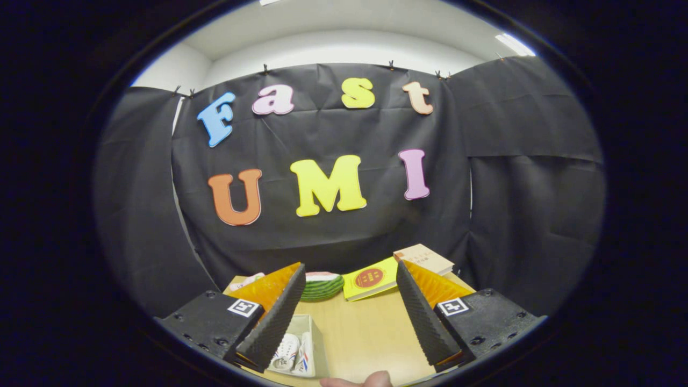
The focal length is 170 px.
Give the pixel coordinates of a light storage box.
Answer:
[314,336]

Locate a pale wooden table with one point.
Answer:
(365,338)

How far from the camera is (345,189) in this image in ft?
2.522

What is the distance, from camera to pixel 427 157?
80.1 cm

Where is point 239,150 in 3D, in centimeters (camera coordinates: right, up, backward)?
(-50.8, 24.2, -66.4)

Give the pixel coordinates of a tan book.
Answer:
(424, 259)

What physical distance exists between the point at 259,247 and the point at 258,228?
112 mm

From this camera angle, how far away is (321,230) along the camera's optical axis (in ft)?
2.534

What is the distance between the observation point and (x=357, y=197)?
0.779 meters

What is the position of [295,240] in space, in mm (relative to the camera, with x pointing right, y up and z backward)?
(-246, -239, -754)

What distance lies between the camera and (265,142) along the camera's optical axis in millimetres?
684

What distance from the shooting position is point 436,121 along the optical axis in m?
0.770

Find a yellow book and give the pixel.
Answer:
(371, 279)

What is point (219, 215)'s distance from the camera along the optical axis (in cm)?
67.3

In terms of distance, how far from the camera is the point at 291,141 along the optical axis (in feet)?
2.314

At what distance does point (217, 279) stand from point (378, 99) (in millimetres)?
1453

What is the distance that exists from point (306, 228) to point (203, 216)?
57.0 centimetres

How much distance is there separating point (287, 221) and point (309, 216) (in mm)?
106
